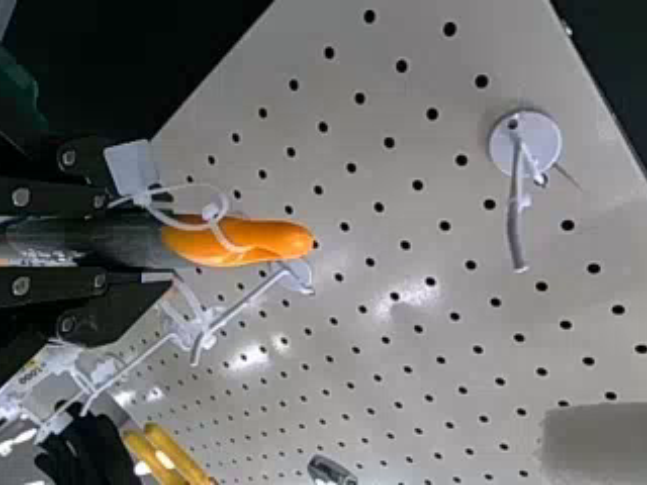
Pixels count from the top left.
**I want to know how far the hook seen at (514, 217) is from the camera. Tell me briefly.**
It's about 14.5 cm away.

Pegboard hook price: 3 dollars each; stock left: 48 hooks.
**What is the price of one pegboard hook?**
3 dollars

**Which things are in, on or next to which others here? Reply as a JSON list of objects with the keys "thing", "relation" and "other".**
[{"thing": "orange handle", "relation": "in", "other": "black gripper"}, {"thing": "hook with round base", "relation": "on", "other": "pegboard"}, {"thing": "yellow handles", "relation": "next to", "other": "black object at the lower left"}]

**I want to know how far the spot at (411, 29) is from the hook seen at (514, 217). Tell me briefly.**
It's about 12.0 cm.

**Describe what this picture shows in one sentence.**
A black gripper holds a tool with an orange handle in front of a pale pegboard that has hooks fixed to it.

